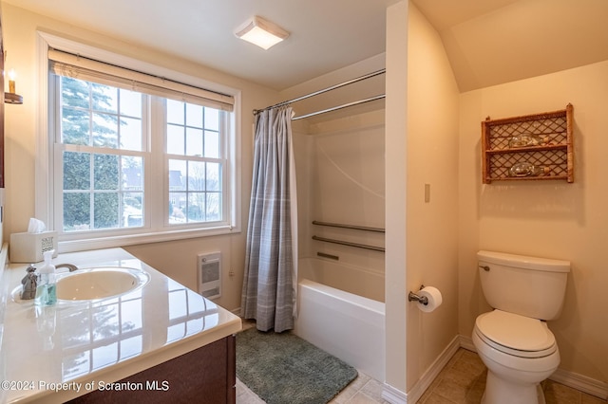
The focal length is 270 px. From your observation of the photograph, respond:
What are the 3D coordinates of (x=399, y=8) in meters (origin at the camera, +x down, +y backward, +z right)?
(-1.07, -1.52, 0.53)

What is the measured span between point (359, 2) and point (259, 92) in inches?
55.2

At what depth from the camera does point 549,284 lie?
1705 mm

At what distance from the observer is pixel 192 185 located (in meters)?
2.41

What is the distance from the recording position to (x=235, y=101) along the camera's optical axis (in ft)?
8.37

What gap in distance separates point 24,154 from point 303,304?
2079mm

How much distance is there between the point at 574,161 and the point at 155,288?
2.47 m

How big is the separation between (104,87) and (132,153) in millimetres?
481

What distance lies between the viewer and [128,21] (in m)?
1.72

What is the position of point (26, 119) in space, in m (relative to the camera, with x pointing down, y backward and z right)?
(-0.48, -1.60, -1.62)

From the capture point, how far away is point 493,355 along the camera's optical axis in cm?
142

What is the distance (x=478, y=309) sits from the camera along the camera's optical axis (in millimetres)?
2143

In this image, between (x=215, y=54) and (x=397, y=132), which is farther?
(x=215, y=54)

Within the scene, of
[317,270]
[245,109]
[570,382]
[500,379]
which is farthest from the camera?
[317,270]

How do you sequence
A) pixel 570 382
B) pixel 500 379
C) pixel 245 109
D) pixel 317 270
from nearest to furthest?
pixel 500 379, pixel 570 382, pixel 245 109, pixel 317 270

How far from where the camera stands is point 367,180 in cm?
279

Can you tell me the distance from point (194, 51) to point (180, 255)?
1.61m

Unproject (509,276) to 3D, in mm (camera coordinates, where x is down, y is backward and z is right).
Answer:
(497, -1829, 1370)

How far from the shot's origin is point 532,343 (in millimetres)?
1402

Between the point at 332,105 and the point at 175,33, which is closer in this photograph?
the point at 175,33

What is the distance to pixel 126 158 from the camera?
2.06 m

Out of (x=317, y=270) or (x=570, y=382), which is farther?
(x=317, y=270)

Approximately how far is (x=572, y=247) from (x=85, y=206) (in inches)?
127
